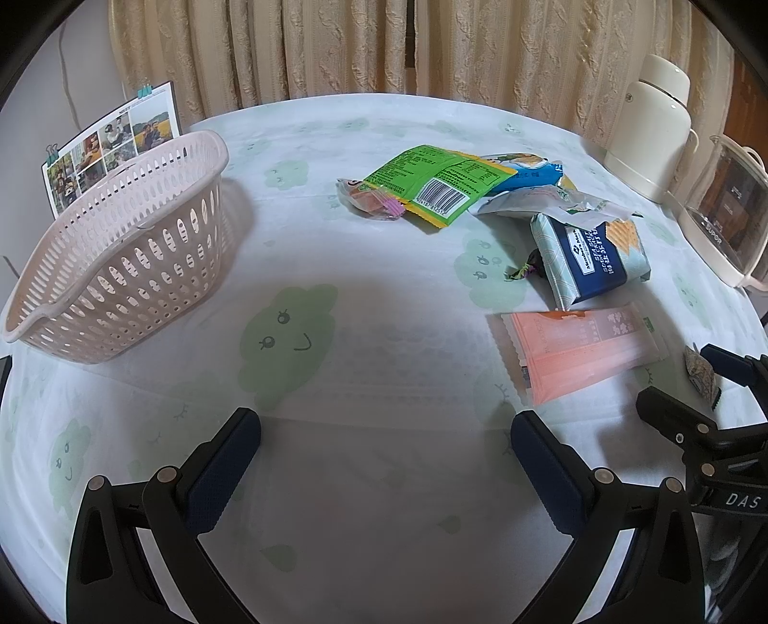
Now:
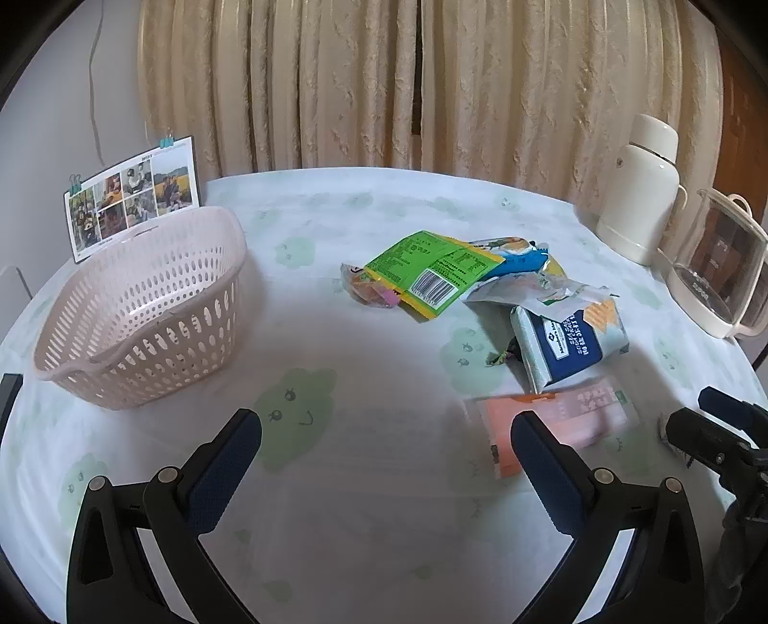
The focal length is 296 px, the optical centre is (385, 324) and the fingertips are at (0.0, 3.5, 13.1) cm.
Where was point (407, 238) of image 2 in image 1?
[408, 151]
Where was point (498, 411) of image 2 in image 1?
[527, 327]
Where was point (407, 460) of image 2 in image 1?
[425, 385]
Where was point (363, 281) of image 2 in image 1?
[362, 191]
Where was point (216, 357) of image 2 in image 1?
[198, 283]
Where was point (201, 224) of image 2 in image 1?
[181, 151]
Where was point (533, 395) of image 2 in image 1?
[560, 312]
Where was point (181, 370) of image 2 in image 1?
[158, 302]
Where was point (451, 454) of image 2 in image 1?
[476, 377]
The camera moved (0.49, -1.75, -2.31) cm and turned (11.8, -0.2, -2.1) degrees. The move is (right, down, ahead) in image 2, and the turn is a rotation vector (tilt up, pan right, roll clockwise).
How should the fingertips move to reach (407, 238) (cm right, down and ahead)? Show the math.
In image 1: (408, 151)
Lens distortion: too large to triangulate
Estimated depth ≈ 26.3 cm
Right of the camera ≈ 2.0 cm
Down from the camera ≈ -7.9 cm
Offset = (right, down, depth) - fingertips = (2.0, -7.9, 26.3) - (0.0, 3.5, 13.1) = (2.0, -11.4, 13.2) cm
Between the fingers? no
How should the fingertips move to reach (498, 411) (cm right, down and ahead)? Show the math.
In image 1: (527, 327)
Lens distortion: small
With the camera's turn undone = (527, 327) rotated by (-11.8, 0.2, 2.1) degrees = (531, 394)
Disparity in x = 531 - 498 = 33 px
Pixels from centre = 531 - 385 = 146 px
Depth = (focal length * move right - pixels from centre * move ahead) / disparity = (296 * 0.49 - 146 * (-2.31)) / 33 = (145.04 - (-337.26)) / 33 = 482.3 / 33 = 14.6 cm
Right of the camera ≈ 6.1 cm
Down from the camera ≈ 4.7 cm
Offset = (right, down, depth) - fingertips = (6.1, 4.7, 14.6) - (0.0, 3.5, 13.1) = (6.1, 1.2, 1.5) cm
Between the fingers? no
